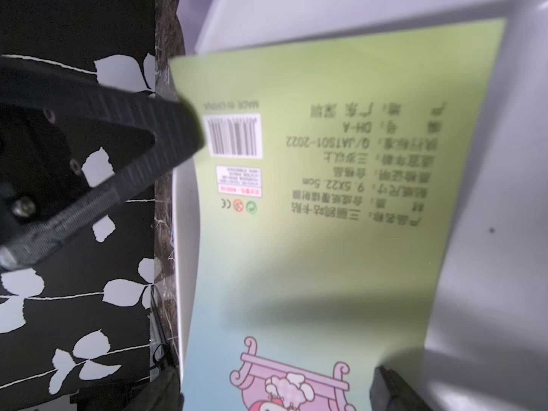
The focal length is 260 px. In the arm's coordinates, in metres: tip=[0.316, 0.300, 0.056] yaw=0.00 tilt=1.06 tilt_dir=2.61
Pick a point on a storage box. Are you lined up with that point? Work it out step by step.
Storage box: at (544, 197)
Spot straight below the gripper: (299, 370)
Error right in the picture ≈ 0.064 m
Error up in the picture ≈ 0.059 m
Picture right, in the arm's axes = (cos(yaw), sin(yaw)) = (cos(0.00), sin(0.00)) = (1.000, 0.000)
Picture up, in the arm's axes = (-sin(yaw), cos(yaw)) = (0.000, 1.000)
Move = error right × picture right + error up × picture up = 0.064 × (1.000, 0.000) + 0.059 × (0.000, 1.000) = (0.064, 0.059) m
Goal = tip + move = (0.316, 0.300) + (0.064, 0.059) = (0.380, 0.359) m
Distance to move = √(0.064² + 0.059²) = 0.087 m
Lined up (within 0.02 m)? 0.087 ≥ 0.02, so no
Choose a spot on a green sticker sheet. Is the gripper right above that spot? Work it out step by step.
Green sticker sheet: at (328, 256)
Spot straight below the gripper: (299, 370)
Error right in the picture ≈ 0.014 m
Error up in the picture ≈ 0.043 m
Picture right, in the arm's axes = (cos(yaw), sin(yaw)) = (cos(0.00), sin(0.00)) = (1.000, 0.000)
Picture up, in the arm's axes = (-sin(yaw), cos(yaw)) = (0.000, 1.000)
Move = error right × picture right + error up × picture up = 0.014 × (1.000, 0.000) + 0.043 × (0.000, 1.000) = (0.014, 0.043) m
Goal = tip + move = (0.316, 0.300) + (0.014, 0.043) = (0.330, 0.343) m
Distance to move = √(0.014² + 0.043²) = 0.045 m
Lined up (within 0.02 m)? 0.045 ≥ 0.02, so no
